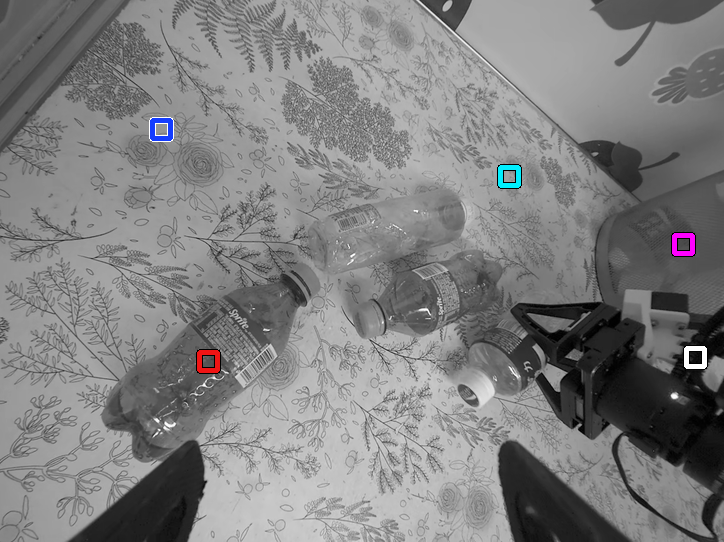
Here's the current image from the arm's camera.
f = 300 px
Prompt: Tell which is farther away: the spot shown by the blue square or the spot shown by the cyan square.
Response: the spot shown by the cyan square

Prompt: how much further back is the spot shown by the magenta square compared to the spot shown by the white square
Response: 15.2 centimetres

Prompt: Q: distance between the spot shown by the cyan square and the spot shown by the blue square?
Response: 42.1 centimetres

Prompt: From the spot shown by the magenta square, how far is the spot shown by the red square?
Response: 55.4 centimetres

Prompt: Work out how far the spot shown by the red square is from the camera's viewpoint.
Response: 19.4 centimetres

